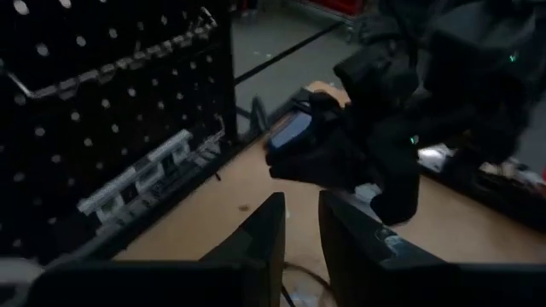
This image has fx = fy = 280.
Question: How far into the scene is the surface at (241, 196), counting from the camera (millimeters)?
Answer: 454

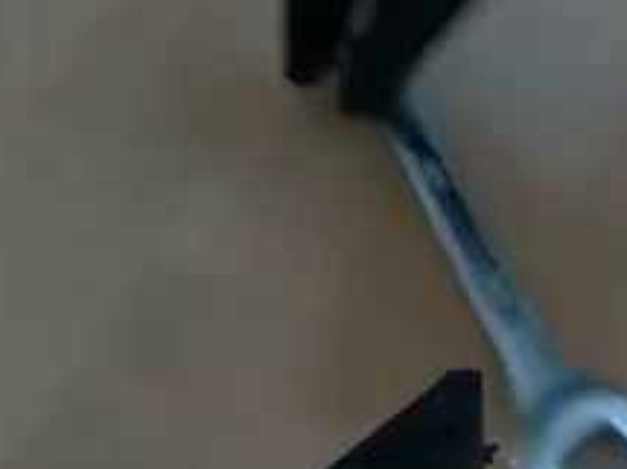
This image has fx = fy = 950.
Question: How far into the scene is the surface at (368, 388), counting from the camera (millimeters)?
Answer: 198

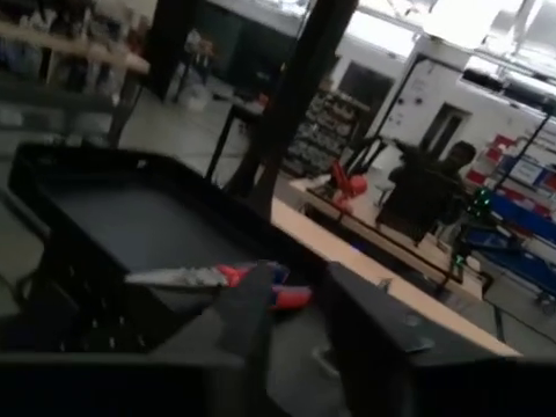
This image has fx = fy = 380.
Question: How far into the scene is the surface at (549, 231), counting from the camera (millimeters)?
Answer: 4533

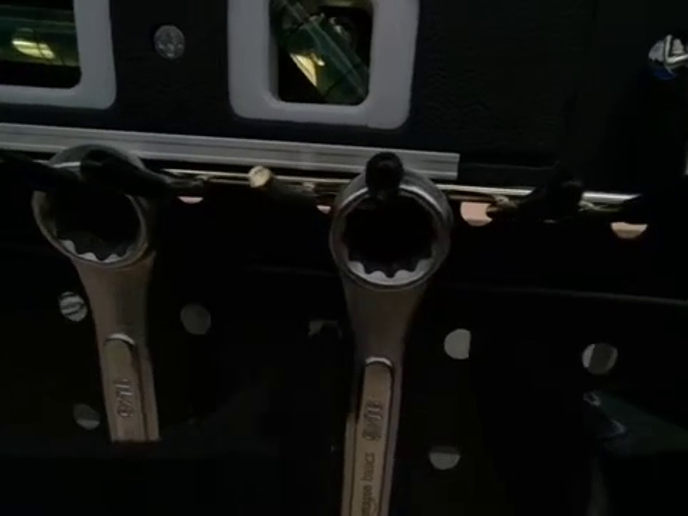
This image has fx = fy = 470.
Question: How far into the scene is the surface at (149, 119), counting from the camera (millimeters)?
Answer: 83

